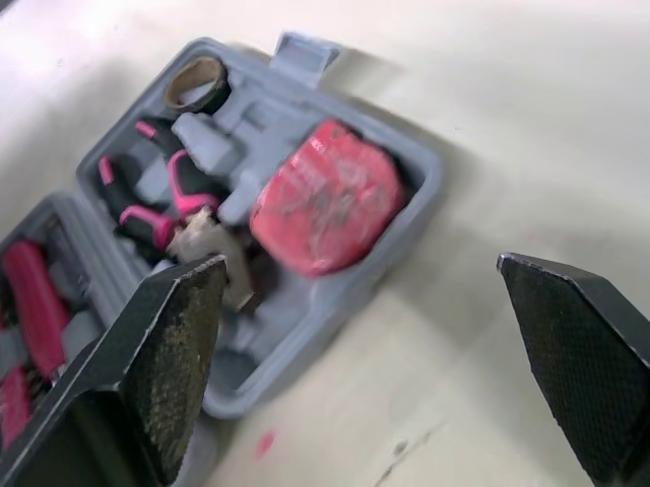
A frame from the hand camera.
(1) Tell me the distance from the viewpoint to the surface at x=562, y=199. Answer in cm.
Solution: 13.6 cm, roughly.
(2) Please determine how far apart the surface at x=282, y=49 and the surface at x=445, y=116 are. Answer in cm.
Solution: roughly 9.5 cm
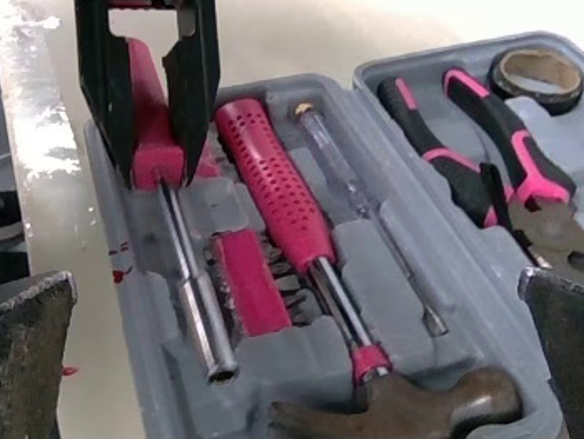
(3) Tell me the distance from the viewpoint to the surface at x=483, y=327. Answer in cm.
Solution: 21.9 cm, roughly.
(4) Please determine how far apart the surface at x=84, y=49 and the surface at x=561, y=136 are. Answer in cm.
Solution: roughly 21.0 cm
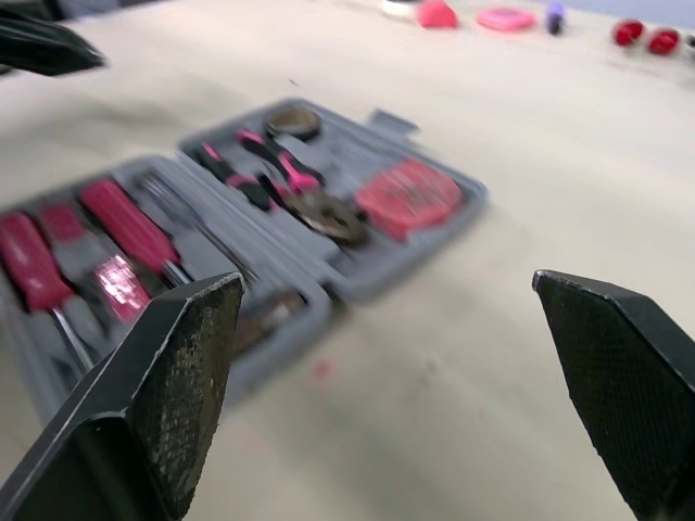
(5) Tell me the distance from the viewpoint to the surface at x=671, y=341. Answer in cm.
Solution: 6.4 cm, roughly.
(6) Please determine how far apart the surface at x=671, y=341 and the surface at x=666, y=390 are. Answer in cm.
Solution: roughly 0.8 cm
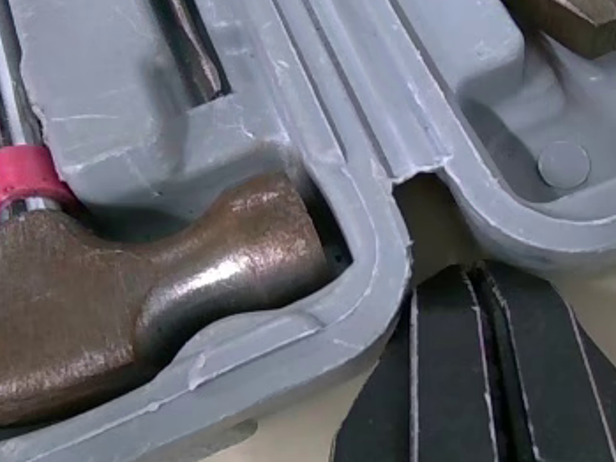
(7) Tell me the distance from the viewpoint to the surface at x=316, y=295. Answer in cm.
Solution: 8.2 cm, roughly.
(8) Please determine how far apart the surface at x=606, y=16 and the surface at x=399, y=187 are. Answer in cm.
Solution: roughly 4.1 cm
